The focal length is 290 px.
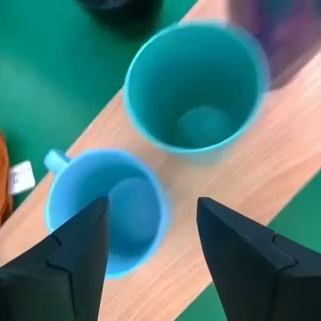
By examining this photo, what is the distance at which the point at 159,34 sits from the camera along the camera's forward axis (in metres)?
0.169

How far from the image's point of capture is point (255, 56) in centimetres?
15.9

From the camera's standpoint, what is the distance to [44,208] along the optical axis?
0.315m

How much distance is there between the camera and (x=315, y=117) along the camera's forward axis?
0.273 meters

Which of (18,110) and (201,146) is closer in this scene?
(201,146)

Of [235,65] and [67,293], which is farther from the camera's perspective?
[235,65]

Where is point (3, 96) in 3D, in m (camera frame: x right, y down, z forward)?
(-0.225, -0.093, 0.395)

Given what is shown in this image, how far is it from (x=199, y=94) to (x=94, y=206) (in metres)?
0.188

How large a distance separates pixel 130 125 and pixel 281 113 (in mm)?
146

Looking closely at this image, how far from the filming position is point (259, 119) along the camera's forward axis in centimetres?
28.2

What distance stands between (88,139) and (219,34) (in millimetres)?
186

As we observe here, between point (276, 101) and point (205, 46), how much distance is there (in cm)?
12.6

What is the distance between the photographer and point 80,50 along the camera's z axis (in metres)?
0.382

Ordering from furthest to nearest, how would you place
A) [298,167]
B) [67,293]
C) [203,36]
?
[298,167] > [203,36] > [67,293]

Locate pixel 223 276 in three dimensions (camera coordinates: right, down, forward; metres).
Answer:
(0.019, 0.035, 0.089)

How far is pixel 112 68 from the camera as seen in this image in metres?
0.367

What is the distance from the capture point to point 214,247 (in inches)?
3.70
